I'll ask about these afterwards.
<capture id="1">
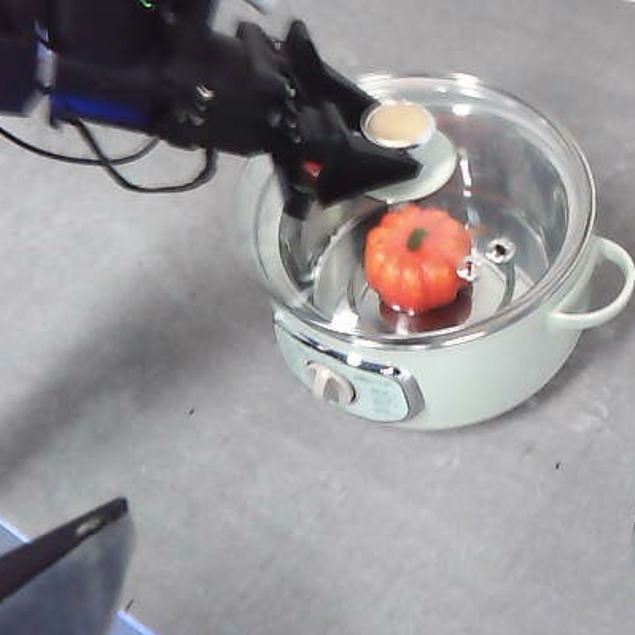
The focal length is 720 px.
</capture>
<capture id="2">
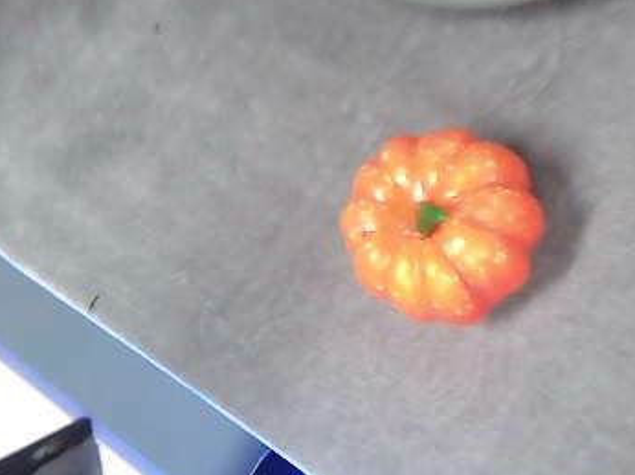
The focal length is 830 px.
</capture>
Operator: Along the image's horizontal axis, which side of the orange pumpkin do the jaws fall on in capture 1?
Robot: left
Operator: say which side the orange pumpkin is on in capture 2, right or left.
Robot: right
